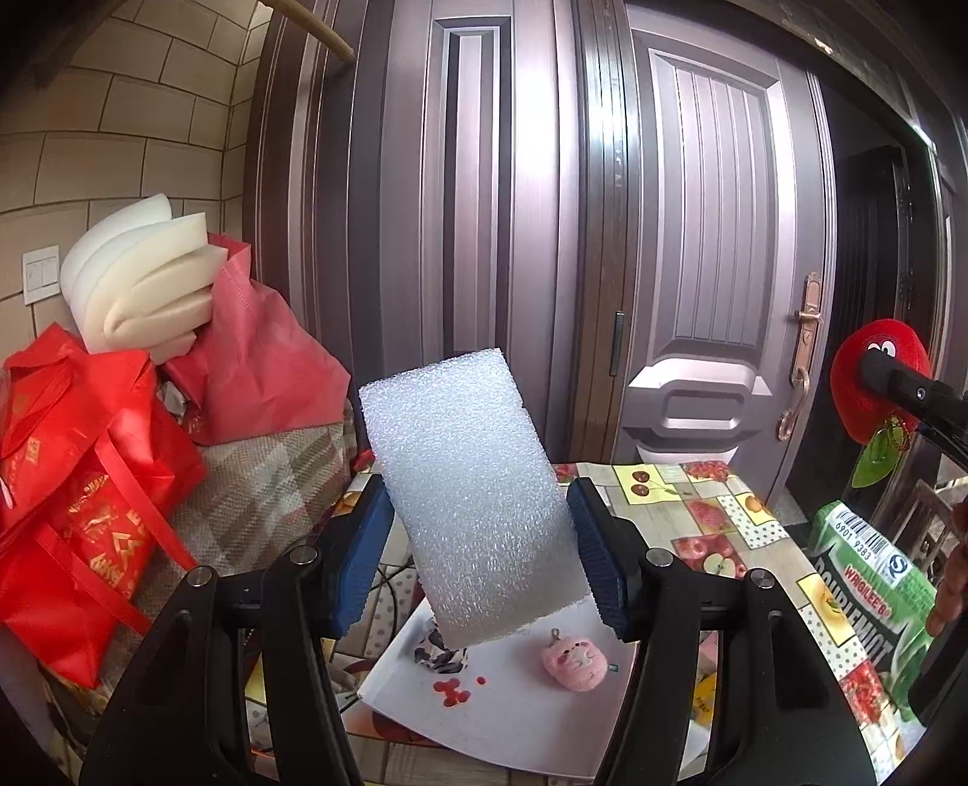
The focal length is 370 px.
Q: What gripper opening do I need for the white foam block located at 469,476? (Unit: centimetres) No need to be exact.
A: 5 cm
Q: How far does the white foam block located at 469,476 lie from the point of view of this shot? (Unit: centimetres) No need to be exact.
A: Estimated at 11 cm.
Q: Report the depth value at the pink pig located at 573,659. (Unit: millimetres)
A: It's about 317 mm away.
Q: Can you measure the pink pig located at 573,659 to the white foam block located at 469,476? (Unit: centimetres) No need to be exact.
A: Roughly 35 cm in a straight line.
